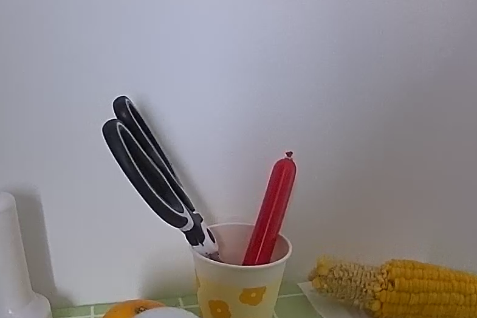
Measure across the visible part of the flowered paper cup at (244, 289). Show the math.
Real size: about 5.8 cm
Edge pixels: (196, 275), (276, 298)
Size in the image = sqrt((276 - 196)^2 + (298 - 275)^2) = 83 px
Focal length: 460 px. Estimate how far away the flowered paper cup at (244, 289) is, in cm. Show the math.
Distance from the camera = focal length * real size / size in the image = 460 * 5.8 / 83 = 32.1 cm
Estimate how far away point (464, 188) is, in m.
0.39
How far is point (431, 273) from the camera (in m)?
0.32
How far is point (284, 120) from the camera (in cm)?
34.9
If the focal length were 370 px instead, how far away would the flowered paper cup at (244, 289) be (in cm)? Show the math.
Distance from the camera = focal length * real size / size in the image = 370 * 5.8 / 83 = 25.9 cm
